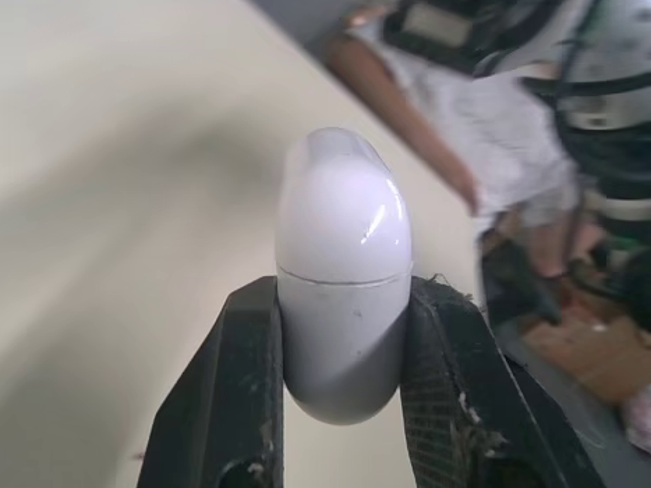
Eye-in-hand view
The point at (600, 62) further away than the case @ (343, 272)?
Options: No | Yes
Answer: Yes
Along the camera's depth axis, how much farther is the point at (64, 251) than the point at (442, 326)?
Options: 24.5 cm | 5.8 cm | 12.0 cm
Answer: 12.0 cm
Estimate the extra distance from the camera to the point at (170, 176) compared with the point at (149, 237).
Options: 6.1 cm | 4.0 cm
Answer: 4.0 cm
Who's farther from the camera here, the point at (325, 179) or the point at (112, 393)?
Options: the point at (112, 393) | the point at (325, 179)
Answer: the point at (112, 393)
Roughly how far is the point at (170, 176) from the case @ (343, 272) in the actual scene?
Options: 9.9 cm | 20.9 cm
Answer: 20.9 cm
